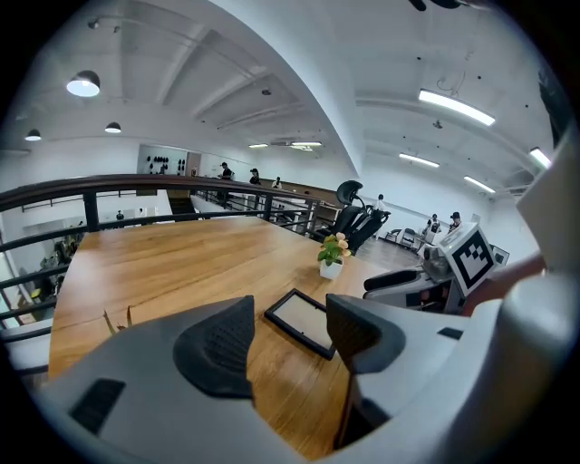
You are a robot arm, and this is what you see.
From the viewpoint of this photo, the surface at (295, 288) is 0.34 meters away.
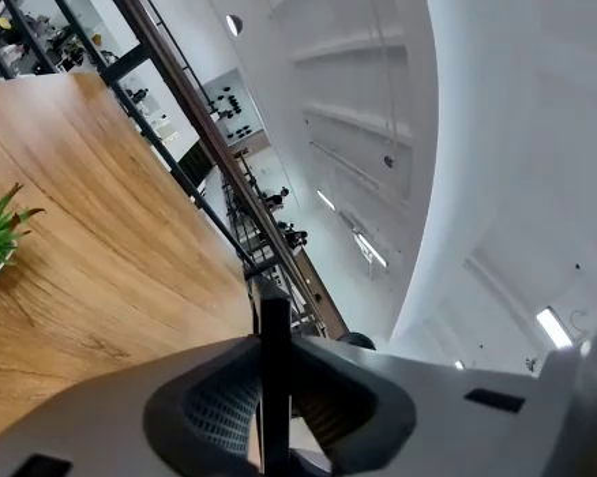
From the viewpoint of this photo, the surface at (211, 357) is 0.07 meters away.
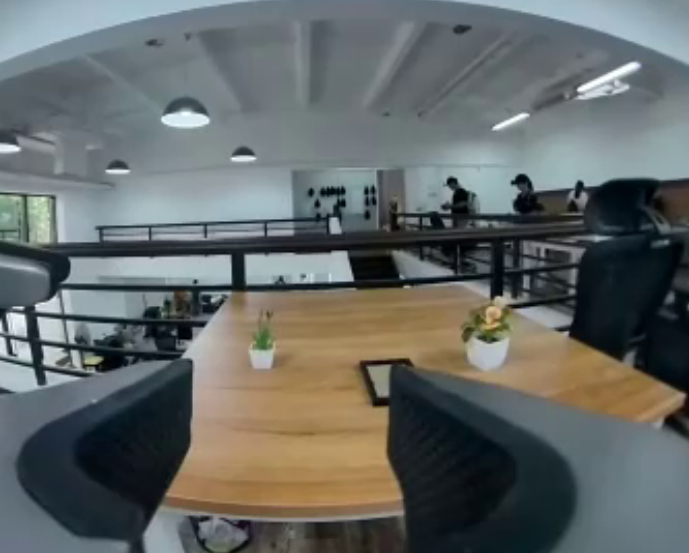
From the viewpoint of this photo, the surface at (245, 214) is 5.79 meters away.
